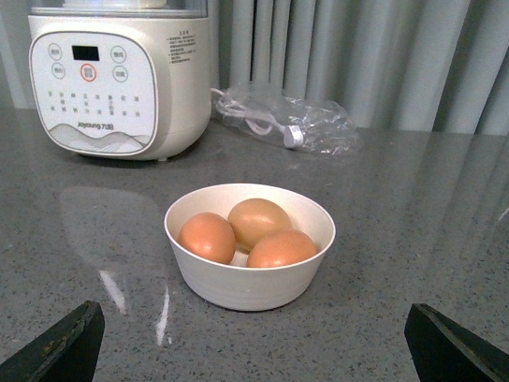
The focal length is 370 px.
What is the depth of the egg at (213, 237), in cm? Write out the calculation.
True size ≈ 4.1 cm
Edge pixels: (184, 223), (235, 249)
Size in the image = √((235 − 184)² + (249 − 223)²) = 57 px
Distance from the camera = focal length × true size ÷ size in the image = 370 × 4.1 ÷ 57 = 26.6 cm
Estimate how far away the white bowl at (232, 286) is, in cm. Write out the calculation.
True size ≈ 10.5 cm
Edge pixels: (172, 247), (328, 247)
Size in the image = 328 − 172 = 156 px
Distance from the camera = focal length × true size ÷ size in the image = 370 × 10.5 ÷ 156 = 24.9 cm
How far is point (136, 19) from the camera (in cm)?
37.1
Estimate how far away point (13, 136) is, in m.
0.58
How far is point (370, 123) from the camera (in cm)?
66.5
